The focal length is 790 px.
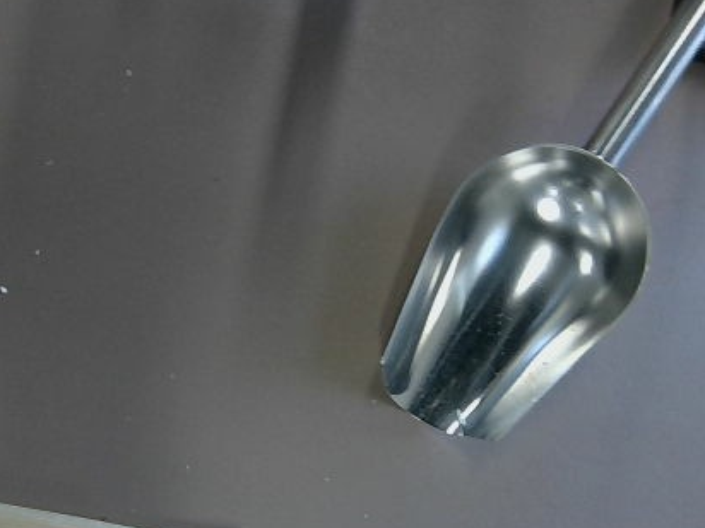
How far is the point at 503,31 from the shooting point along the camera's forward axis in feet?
1.347

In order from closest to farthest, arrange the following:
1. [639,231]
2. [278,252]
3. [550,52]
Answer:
1. [639,231]
2. [278,252]
3. [550,52]

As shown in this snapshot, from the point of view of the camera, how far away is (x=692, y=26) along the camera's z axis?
0.363 m

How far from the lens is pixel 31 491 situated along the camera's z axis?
1.197ft

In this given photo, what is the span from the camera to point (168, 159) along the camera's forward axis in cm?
38.5

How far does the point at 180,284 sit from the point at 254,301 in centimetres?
3.6

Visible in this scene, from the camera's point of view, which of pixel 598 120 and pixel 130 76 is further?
pixel 598 120

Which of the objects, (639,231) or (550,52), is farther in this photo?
(550,52)

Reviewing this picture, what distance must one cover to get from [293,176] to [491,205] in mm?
98

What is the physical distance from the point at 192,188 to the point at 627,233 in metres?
0.206

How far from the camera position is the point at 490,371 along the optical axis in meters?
0.373

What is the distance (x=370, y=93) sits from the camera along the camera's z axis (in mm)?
400

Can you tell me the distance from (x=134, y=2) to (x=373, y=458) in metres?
0.250

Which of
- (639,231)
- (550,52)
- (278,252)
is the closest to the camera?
(639,231)

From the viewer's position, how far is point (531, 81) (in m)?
0.410

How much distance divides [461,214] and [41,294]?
0.654 ft

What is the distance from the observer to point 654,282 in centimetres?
41.0

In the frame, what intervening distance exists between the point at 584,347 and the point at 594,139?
0.318ft

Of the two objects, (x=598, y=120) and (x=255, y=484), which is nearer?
(x=255, y=484)

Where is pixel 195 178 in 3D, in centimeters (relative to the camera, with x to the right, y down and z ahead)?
(-7.6, -4.1, 38.6)

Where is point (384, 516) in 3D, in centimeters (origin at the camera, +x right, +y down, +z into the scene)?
(1.6, 12.5, 38.4)

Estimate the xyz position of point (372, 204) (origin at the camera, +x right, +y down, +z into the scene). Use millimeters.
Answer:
(10, -30, 395)

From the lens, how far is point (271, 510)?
37.8 centimetres
